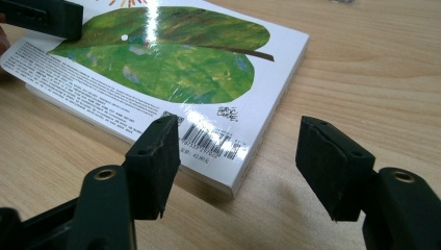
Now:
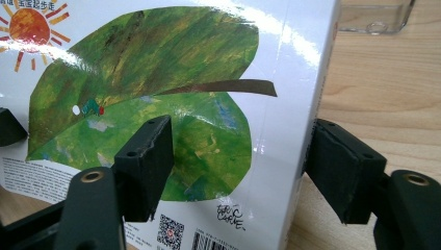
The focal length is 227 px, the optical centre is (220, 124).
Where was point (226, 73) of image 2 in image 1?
moved
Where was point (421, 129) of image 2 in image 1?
[361, 75]
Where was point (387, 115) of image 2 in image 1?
[337, 63]
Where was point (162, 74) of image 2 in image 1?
moved
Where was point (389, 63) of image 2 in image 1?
[343, 25]
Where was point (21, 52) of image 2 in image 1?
out of view
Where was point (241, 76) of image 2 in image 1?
moved
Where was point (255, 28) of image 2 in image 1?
moved
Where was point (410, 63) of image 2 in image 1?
[358, 27]
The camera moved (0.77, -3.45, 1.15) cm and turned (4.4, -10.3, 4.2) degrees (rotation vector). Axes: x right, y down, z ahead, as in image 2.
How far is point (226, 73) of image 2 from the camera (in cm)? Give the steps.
Match in image 1: it moved, so can't triangulate
Estimated depth ≈ 8.6 cm
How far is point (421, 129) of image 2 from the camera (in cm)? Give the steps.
Match in image 1: (361, 75)
Lens distortion: small
Without the rotation = (361, 75) rotated by (-4.4, 10.3, -4.2) degrees = (418, 74)
Disparity in y = 74 − 129 = -55 px
Pixels from centre = 74 − 124 = -50 px
Depth = (focal length × move down − pixels from centre × move ahead) / disparity = (227 × (-3.45) − (-50) × 1.15) / (-55) = (-783.15 − (-57.5)) / (-55) = -725.65 / (-55) = 13.2 cm
